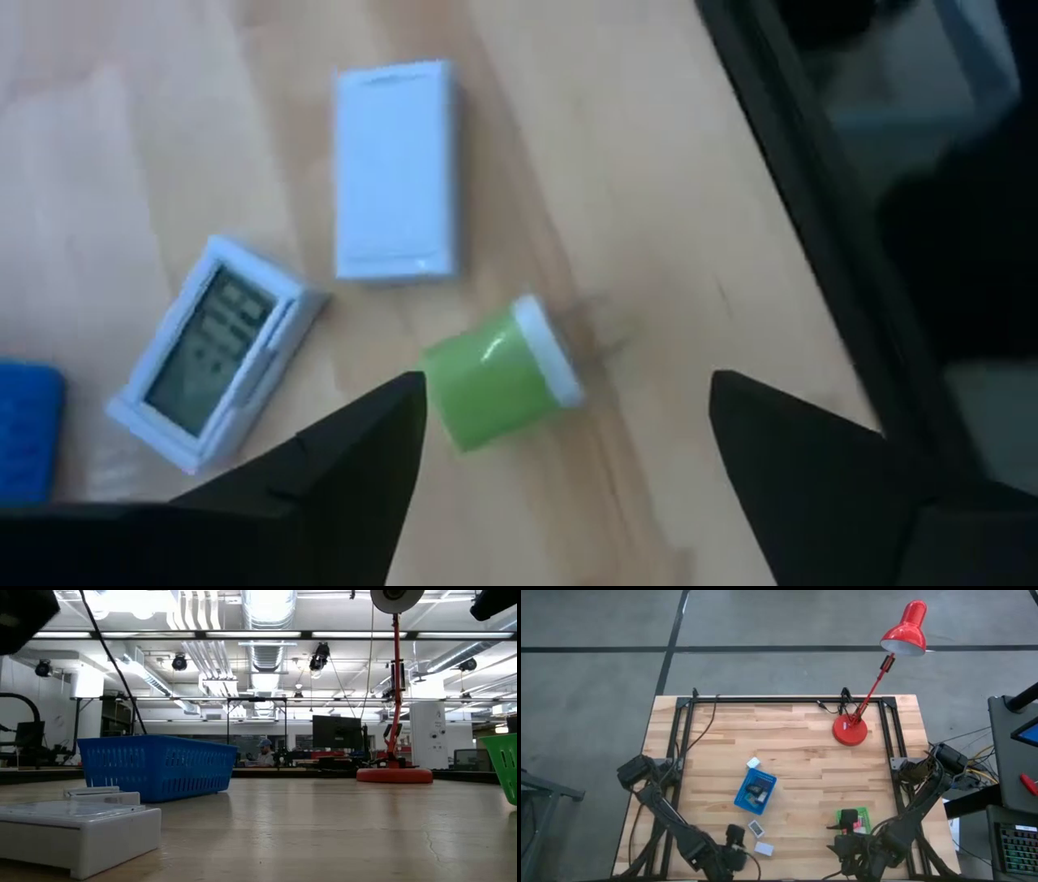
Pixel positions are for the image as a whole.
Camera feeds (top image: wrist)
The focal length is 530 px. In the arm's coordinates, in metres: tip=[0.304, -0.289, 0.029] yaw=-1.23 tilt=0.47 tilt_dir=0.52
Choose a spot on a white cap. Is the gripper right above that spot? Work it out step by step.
White cap: pixel (551, 352)
Spot straight below the gripper: (572, 386)
Offset right in the image ~ -0.005 m
Offset up in the image ~ 0.007 m
Image right, in the arm's axes = (cos(yaw), sin(yaw)) = (cos(-1.23), sin(-1.23)) = (0.334, -0.942)
Image up, in the arm's axes = (-sin(yaw), cos(yaw)) = (0.942, 0.334)
Move = offset right * image right + offset up * image up = -0.005 * (0.334, -0.942) + 0.007 * (0.942, 0.334) = (0.005, 0.007) m
Goal = tip + move = (0.304, -0.289) + (0.005, 0.007) = (0.309, -0.282) m
Distance to move = sqrt(0.005**2 + 0.007**2) = 0.009 m
Lined up (within 0.02 m)? 0.009 < 0.02, so yes
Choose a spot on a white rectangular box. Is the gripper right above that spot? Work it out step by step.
White rectangular box: pixel (393, 170)
Spot straight below the gripper: (572, 386)
Offset right in the image ~ -0.048 m
Offset up in the image ~ 0.057 m
Image right, in the arm's axes = (cos(yaw), sin(yaw)) = (cos(-1.23), sin(-1.23)) = (0.334, -0.942)
Image up, in the arm's axes = (-sin(yaw), cos(yaw)) = (0.942, 0.334)
Move = offset right * image right + offset up * image up = -0.048 * (0.334, -0.942) + 0.057 * (0.942, 0.334) = (0.038, 0.064) m
Goal = tip + move = (0.304, -0.289) + (0.038, 0.064) = (0.342, -0.225) m
Distance to move = sqrt(0.038**2 + 0.064**2) = 0.074 m
Lined up (within 0.02 m)? 0.074 >= 0.02, so no
